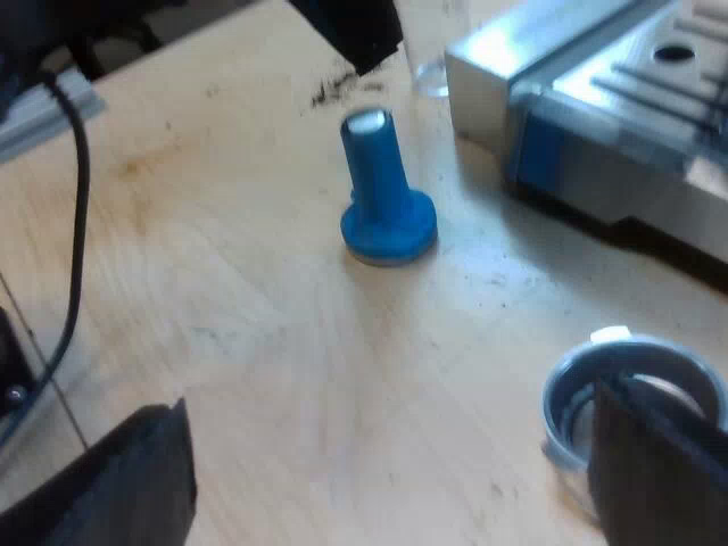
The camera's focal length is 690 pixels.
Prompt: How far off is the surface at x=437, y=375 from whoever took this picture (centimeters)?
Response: ~30.8 centimeters

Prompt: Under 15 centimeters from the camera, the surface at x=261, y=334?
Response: no

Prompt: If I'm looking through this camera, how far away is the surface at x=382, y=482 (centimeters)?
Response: ~27.8 centimeters

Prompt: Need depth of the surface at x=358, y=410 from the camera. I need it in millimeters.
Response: ~304 millimeters

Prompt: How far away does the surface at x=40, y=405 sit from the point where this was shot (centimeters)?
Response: ~34.0 centimeters

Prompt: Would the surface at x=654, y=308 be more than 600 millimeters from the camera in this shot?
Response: no

